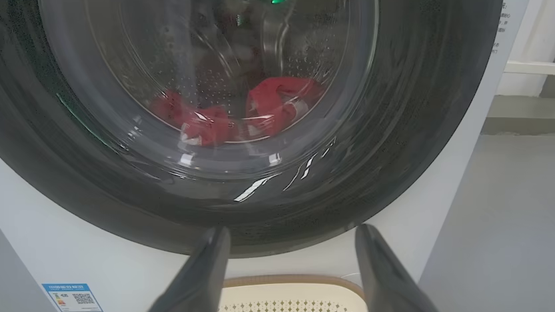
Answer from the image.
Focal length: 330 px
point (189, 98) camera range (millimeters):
451
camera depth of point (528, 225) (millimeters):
821
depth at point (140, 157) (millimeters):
397
